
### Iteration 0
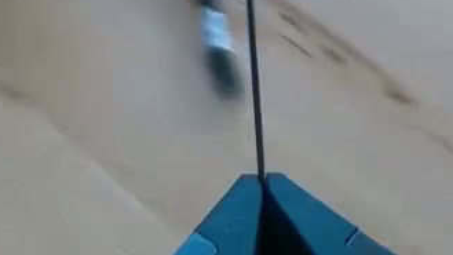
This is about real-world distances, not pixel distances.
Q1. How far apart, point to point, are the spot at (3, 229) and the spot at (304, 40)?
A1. 128 mm

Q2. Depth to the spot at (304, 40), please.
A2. 169 mm

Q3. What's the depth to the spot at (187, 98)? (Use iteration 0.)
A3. 165 mm


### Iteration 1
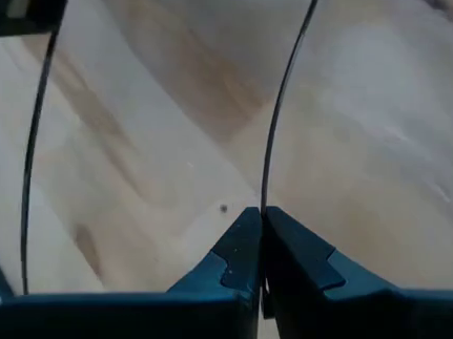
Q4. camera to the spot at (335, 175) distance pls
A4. 124 mm

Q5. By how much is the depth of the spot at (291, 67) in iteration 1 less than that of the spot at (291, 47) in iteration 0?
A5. 37 mm


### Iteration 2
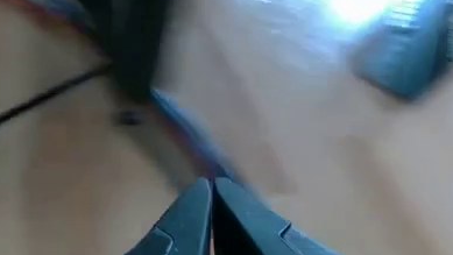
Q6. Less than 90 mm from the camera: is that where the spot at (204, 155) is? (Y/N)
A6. N

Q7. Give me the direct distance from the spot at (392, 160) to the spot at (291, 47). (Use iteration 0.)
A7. 55 mm

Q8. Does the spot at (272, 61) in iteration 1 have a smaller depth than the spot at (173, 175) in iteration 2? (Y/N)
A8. Y


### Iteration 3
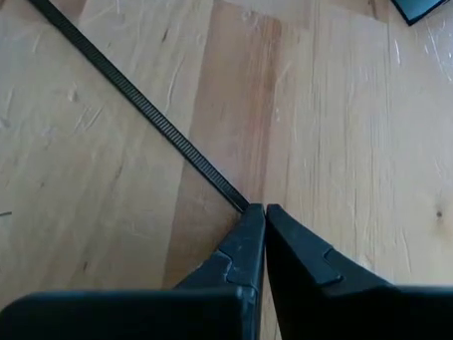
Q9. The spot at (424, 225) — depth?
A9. 121 mm

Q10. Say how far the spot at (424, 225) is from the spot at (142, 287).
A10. 104 mm

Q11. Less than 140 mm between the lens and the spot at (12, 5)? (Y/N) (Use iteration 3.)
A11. Y


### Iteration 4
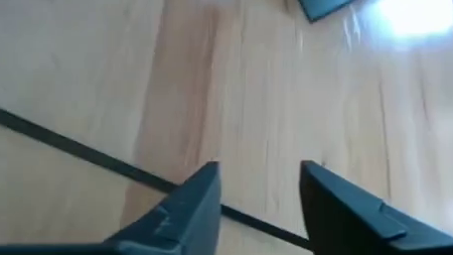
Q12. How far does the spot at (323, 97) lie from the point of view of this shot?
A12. 208 mm

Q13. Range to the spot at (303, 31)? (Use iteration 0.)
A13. 171 mm

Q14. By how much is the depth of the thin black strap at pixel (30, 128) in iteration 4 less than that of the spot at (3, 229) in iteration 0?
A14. 40 mm

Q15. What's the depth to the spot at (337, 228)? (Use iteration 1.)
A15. 123 mm

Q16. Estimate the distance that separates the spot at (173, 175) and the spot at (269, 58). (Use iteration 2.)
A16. 134 mm

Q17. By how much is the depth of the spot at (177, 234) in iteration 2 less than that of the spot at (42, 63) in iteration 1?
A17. 117 mm

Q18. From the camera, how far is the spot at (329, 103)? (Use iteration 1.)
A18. 125 mm

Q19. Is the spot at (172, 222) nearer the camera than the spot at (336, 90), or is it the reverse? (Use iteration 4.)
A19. the spot at (172, 222)

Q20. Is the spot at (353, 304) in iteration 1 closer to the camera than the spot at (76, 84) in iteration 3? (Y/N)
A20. Y

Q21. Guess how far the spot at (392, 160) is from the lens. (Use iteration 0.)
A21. 151 mm

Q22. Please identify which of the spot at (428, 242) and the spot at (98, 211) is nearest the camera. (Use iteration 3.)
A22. the spot at (98, 211)

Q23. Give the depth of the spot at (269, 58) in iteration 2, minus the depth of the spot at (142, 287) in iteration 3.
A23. 194 mm

